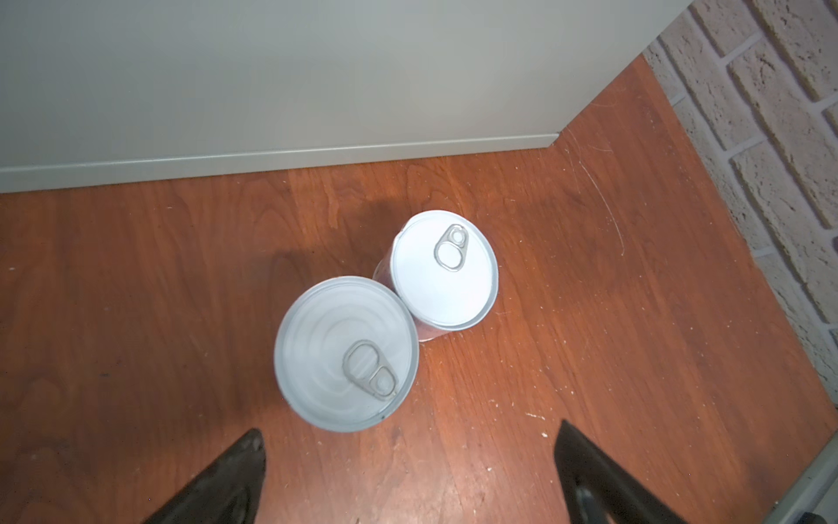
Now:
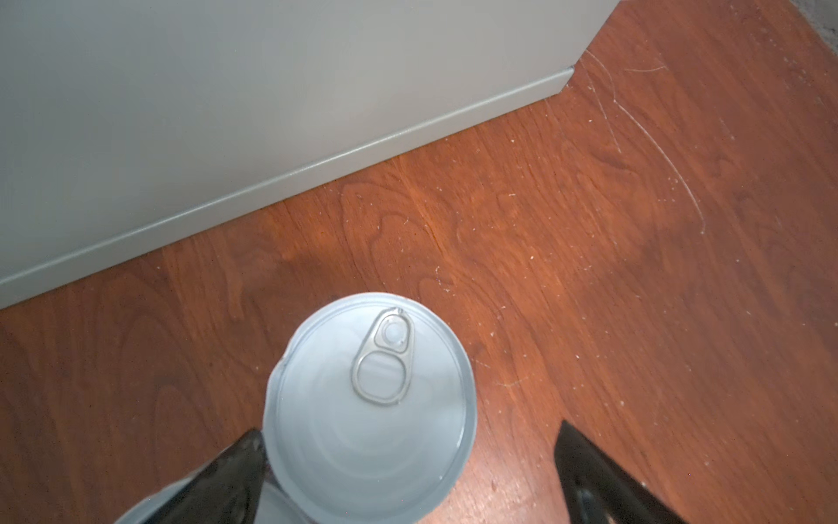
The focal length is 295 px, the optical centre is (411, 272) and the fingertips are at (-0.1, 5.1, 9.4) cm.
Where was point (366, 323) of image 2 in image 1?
[444, 227]
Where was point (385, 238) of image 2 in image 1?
[432, 204]
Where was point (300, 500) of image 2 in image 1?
[409, 303]
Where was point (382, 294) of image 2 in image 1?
[454, 215]
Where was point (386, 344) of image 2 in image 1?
[453, 241]
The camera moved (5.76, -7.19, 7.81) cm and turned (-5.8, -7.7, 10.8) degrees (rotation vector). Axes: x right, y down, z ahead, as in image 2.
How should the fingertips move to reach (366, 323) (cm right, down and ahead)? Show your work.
Match in image 1: (444, 227)
Lens distortion: small
Corrected for the turn = (444, 227) rotated by (5.8, 7.7, -10.8) degrees = (474, 185)
Disparity in y = 185 − 323 = -138 px
Pixels from centre = 185 − 272 = -87 px
Depth = (focal length × move down − pixels from centre × move ahead) / disparity = (295 × (-7.19) − (-87) × 7.81) / (-138) = (-2121.05 − (-679.47)) / (-138) = -1441.58 / (-138) = 10.4 cm
Right of the camera = (x − centre x) × depth / focal length = (366 − 411) × 10.4 / 295 = -1.6 cm
Down from the camera = (y − centre y) × depth / focal length = (323 − 272) × 10.4 / 295 = 1.8 cm
Offset = (right, down, depth) − fingertips = (-1.6, 1.8, 10.4) − (-0.1, 5.1, 9.4) = (-1.5, -3.3, 1.0) cm
Between the fingers? no
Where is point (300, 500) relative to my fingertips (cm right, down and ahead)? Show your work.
Match in image 1: (409, 303)
Lens distortion: small
Corrected for the turn = (409, 303) rotated by (5.8, 7.7, -10.8) degrees = (452, 269)
Disparity in y = 269 − 500 = -231 px
Pixels from centre = 269 − 272 = -3 px
Depth = (focal length × move down − pixels from centre × move ahead) / disparity = (295 × (-7.19) − (-3) × 7.81) / (-231) = (-2121.05 − (-23.43)) / (-231) = -2097.62 / (-231) = 9.1 cm
Right of the camera ≈ -3.4 cm
Down from the camera ≈ 6.6 cm
Offset = (right, down, depth) − fingertips = (-3.4, 6.6, 9.1) − (-0.1, 5.1, 9.4) = (-3.3, 1.5, -0.3) cm
Between the fingers? maybe
